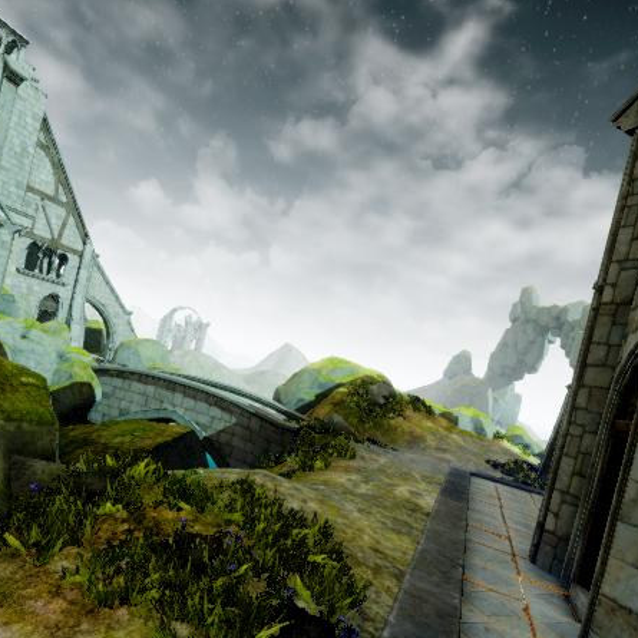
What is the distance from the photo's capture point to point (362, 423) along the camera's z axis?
806 inches

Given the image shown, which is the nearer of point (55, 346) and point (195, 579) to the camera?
point (195, 579)

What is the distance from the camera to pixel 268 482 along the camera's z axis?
798 centimetres

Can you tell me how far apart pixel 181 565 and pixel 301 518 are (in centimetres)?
209

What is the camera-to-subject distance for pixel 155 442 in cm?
918

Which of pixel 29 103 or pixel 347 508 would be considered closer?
pixel 347 508

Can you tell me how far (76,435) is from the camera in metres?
9.64

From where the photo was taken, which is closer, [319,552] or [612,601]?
[612,601]

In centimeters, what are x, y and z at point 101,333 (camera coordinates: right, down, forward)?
(-1678, 120, 3380)

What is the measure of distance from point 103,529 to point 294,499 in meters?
3.32

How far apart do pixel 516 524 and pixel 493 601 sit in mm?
5409

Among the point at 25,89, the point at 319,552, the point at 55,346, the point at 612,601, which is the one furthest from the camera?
the point at 25,89

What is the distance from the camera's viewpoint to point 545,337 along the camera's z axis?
73643 mm

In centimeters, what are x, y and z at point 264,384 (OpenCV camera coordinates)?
(-882, 1068, 7109)

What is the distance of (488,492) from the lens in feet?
46.4

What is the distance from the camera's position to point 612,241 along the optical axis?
885 centimetres

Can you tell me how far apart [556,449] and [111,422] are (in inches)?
384

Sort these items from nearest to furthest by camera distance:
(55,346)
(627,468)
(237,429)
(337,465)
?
(627,468) → (337,465) → (237,429) → (55,346)

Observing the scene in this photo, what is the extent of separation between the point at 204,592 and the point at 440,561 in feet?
13.5

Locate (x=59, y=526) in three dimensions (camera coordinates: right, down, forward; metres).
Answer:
(-3.05, 2.44, 4.91)

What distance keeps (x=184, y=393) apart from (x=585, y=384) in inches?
627

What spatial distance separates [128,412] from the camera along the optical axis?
2076 centimetres

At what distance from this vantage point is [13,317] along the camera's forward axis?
20.5m
